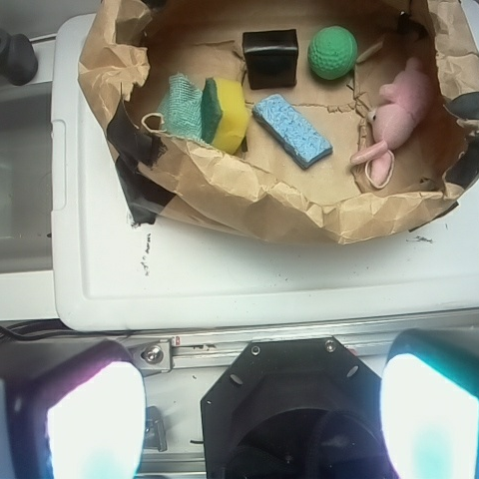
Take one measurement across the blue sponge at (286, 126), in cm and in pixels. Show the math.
Physical span ≈ 7.0 cm
Edge pixels: (261, 101), (319, 159)
Span in pixels = sqrt((319 - 261)^2 + (159 - 101)^2) = 82 px
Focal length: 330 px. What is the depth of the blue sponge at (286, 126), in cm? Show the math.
Distance from the camera = focal length * physical span / span in pixels = 330 * 7.0 / 82 = 28.2 cm
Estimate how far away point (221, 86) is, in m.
0.259
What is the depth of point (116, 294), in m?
0.298
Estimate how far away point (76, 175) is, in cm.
30.5
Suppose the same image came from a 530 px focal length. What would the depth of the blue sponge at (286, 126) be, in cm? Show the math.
Distance from the camera = focal length * physical span / span in pixels = 530 * 7.0 / 82 = 45.2 cm
